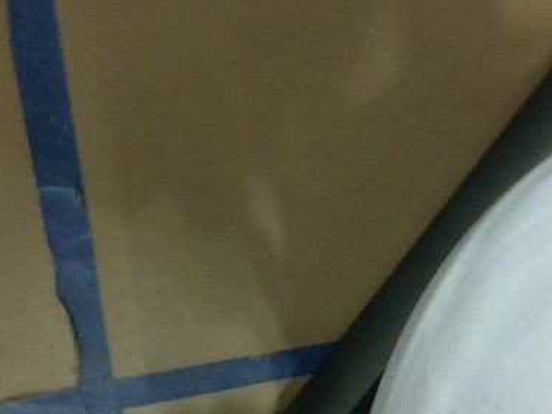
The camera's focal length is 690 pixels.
Range to the spot at (179, 309)?
A) 37 cm
B) 18 cm
B

how far is the spot at (47, 98) from the spot at (120, 274) in real life
(Unit: cm) No need to be exact.
5 cm

From where this photo was taken, how far away is the spot at (182, 226)?
A) 78 cm
B) 17 cm
C) 8 cm
D) 37 cm
B

The spot at (524, 88) is how far from the camera?
A) 10 cm
B) 18 cm
B

Tell me how far into the scene the spot at (517, 230) sits, measured from the camera.
A) 17 cm
B) 135 cm
C) 34 cm
D) 68 cm
A

What's the distance to the spot at (447, 113) from the camera position?
A) 9 cm
B) 18 cm
B

Estimate how far from the lens the spot at (120, 274) is.
A) 32 cm
B) 10 cm
C) 18 cm
D) 59 cm
C

What depth does the camera see the spot at (47, 98) at?
A) 125 cm
B) 15 cm
C) 31 cm
D) 62 cm
B

